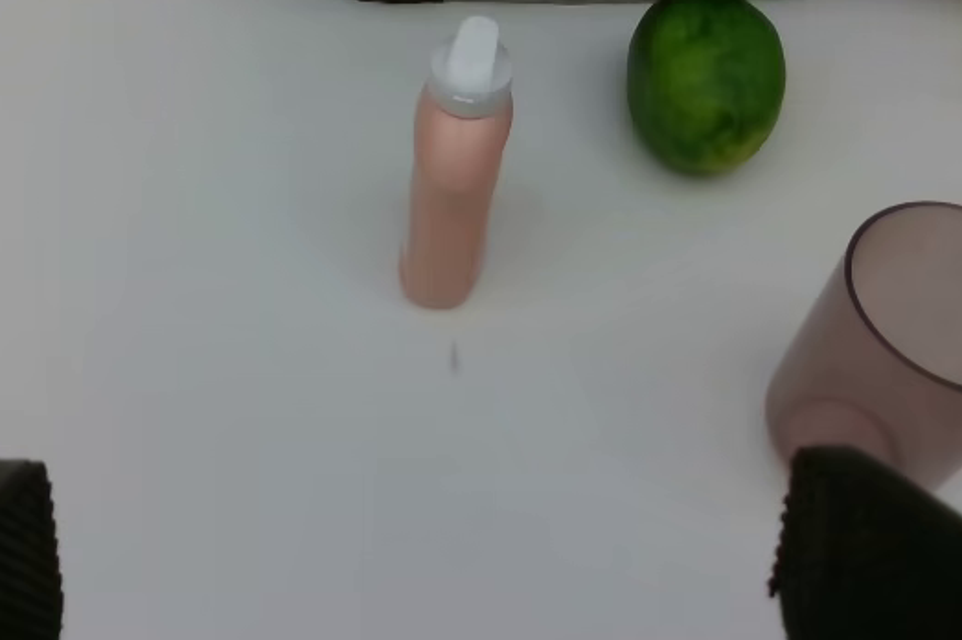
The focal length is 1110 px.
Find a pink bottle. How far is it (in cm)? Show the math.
Position in the image: (455, 182)
Endpoints: (415, 157), (499, 168)
Size in pixels = sqrt((499 - 415)^2 + (168 - 157)^2) = 85 px
True size ≈ 2.8 cm
Distance = focal length * true size / size in pixels = 1110 * 2.8 / 85 = 36.6 cm
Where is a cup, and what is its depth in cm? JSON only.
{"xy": [883, 341], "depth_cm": 32.0}
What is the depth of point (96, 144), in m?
0.472
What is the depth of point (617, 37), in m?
0.531
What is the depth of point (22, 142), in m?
0.470
